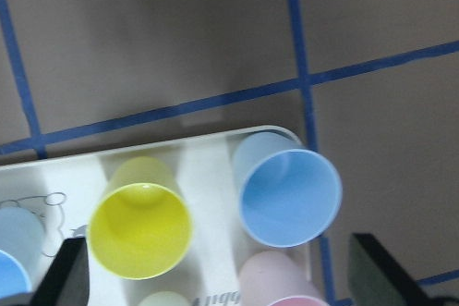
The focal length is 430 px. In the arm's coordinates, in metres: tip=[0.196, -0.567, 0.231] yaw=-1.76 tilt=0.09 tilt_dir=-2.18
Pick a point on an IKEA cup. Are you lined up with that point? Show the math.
IKEA cup: pixel (289, 187)
Where the gripper would land: (177, 118)
Error right in the image ≈ 0.093 m
Error up in the image ≈ -0.056 m
Image right, in the arm's axes = (cos(yaw), sin(yaw)) = (cos(-1.76), sin(-1.76)) = (-0.188, -0.982)
Image up, in the arm's axes = (-sin(yaw), cos(yaw)) = (0.982, -0.188)
Move = error right × image right + error up × image up = 0.093 × (-0.188, -0.982) + (-0.056) × (0.982, -0.188) = (-0.072, -0.081) m
Target = tip + move = (0.196, -0.567) + (-0.072, -0.081) = (0.124, -0.648) m
Distance to move = √((-0.072)² + (-0.081)²) = 0.108 m
Lined up (within 0.02 m)? 0.108 ≥ 0.02, so no
